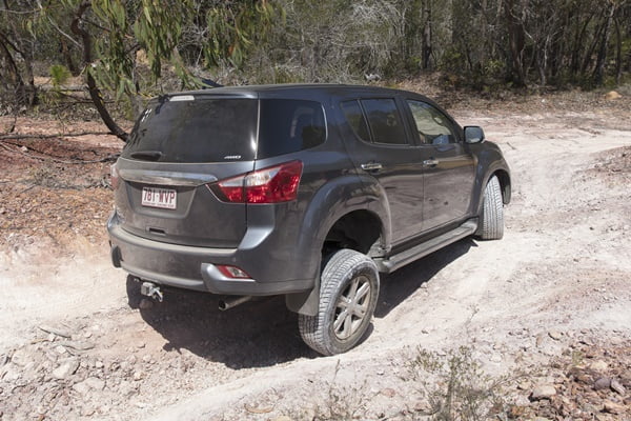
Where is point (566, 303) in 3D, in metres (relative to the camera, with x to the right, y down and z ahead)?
(1.97, 0.73, 4.12)

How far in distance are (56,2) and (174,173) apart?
14.6 feet

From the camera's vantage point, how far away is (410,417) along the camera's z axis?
2.89 m

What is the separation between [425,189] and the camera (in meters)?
4.65

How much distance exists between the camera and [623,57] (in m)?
17.9

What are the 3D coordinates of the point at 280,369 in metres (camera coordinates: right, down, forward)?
(-0.25, 1.14, 3.75)

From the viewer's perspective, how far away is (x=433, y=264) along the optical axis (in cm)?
561

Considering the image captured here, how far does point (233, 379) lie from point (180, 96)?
6.71ft

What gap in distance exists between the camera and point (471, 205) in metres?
5.57

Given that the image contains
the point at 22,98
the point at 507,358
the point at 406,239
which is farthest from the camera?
the point at 22,98

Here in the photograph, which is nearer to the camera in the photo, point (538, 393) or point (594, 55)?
point (538, 393)

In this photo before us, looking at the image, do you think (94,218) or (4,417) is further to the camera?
(94,218)

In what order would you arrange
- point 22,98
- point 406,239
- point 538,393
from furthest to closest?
point 22,98 > point 406,239 > point 538,393

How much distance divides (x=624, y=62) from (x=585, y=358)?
1836cm

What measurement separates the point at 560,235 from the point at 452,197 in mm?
1623

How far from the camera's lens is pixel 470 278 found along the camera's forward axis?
5.12 m

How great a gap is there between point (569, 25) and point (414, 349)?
17.0 metres

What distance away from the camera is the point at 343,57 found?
14.9m

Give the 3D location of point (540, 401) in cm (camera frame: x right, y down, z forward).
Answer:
(122, 103, 285)

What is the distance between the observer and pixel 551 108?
1541 cm

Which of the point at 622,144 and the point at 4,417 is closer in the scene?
the point at 4,417

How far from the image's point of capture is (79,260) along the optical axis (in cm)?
495

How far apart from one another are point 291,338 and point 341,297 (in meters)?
0.95
